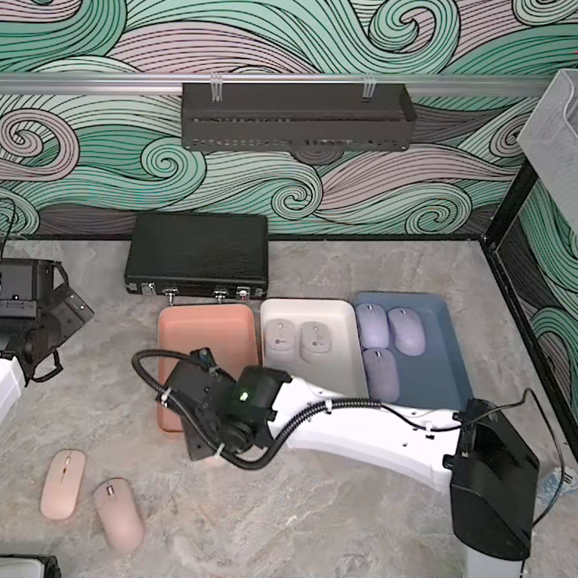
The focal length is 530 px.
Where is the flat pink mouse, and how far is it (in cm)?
(61, 492), 85.1 cm
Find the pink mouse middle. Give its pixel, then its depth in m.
(120, 516), 0.819 m
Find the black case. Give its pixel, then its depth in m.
(231, 252), 1.151 m
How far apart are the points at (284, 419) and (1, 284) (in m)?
0.36
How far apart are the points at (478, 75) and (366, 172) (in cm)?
28.1
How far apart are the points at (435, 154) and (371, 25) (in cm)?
33.2
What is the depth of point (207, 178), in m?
1.17
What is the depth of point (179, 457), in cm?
90.6
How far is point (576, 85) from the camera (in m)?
0.94
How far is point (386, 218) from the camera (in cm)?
124.9
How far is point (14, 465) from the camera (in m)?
0.89
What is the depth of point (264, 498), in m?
0.86
